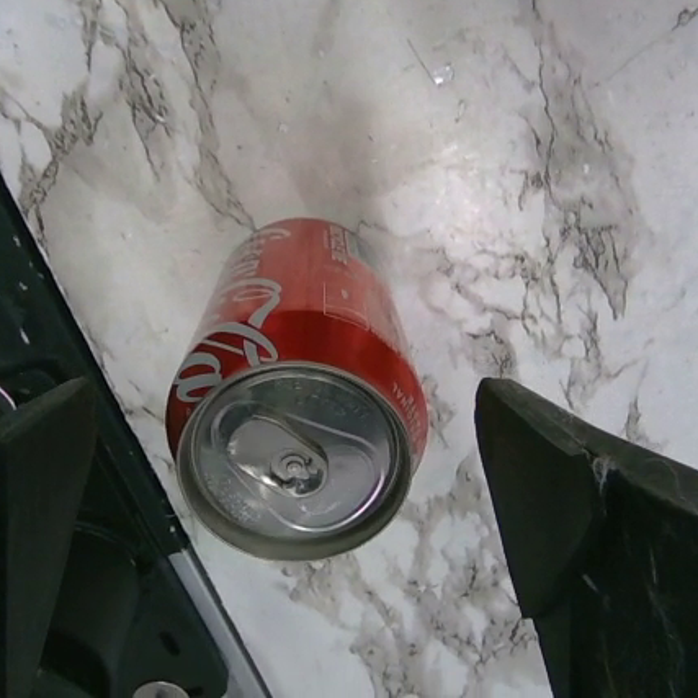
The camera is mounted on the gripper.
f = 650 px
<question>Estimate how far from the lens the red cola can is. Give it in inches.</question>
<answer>5.6</answer>
